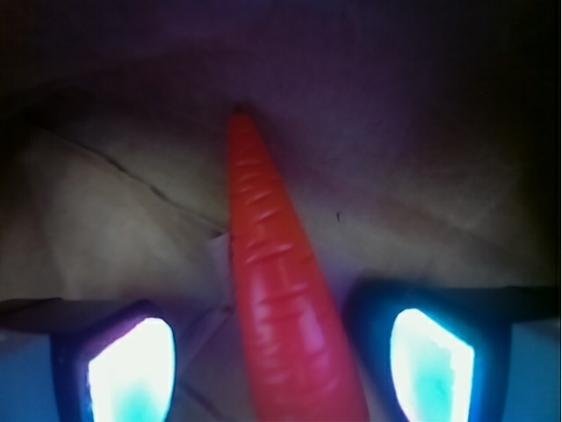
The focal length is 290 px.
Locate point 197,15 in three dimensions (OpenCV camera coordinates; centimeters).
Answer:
(-2.0, -5.8, 8.0)

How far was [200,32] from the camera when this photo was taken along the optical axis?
0.268 ft

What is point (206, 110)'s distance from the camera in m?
0.085

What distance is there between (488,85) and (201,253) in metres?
0.103

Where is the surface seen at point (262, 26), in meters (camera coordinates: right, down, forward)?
(-0.001, -0.055, 0.082)

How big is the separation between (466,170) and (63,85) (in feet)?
0.414

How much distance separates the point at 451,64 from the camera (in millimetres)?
84

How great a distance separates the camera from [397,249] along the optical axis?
0.088 meters

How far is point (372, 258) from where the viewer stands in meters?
0.088

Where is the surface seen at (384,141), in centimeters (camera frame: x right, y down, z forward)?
(3.5, -2.2, 8.7)

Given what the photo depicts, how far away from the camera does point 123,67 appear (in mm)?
83

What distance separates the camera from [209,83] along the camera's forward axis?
0.084 metres

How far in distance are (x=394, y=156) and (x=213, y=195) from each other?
0.056m

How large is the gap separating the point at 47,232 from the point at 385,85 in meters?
0.109

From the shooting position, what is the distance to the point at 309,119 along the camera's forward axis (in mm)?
86

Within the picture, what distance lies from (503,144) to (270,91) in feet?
0.249

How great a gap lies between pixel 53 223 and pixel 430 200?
11.4 centimetres

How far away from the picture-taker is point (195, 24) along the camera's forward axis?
0.266ft
